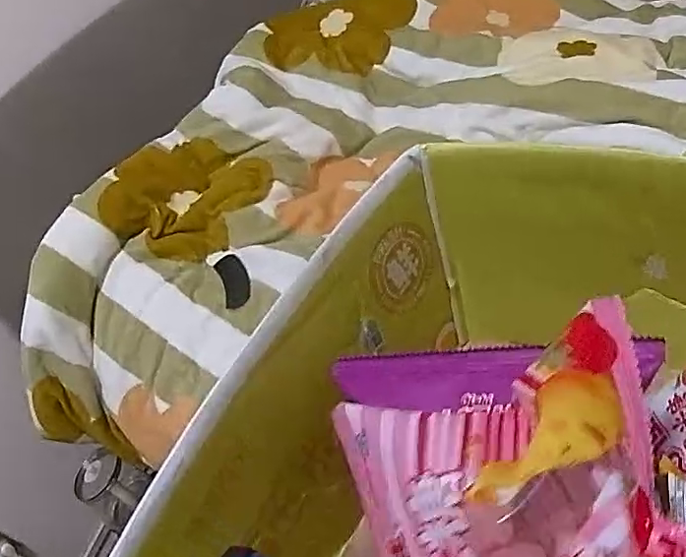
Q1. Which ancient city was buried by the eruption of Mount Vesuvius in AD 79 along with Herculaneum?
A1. Pompeii

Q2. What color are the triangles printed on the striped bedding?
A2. The striped bedding is printed with flowers, not triangles.

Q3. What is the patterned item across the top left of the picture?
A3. A padded quilt or blanket

Q4. Tell me the distance from the viewpoint to the surface at 60,383.
A4. 873 millimeters

Q5. Which is the far one, the open yellow-green cardboard box near 596,232 or the surface at 465,419?
A5. the open yellow-green cardboard box near 596,232

Q6. checking depth order, the surface at 144,315 or the surface at 322,402 nearer the camera?
A6. the surface at 322,402

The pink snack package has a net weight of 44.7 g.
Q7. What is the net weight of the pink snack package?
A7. 44.7 g

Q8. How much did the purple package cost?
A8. Can't tell from the photo.

Q9. Tell me the distance from the camera to the surface at 187,403.
A9. 780 millimeters

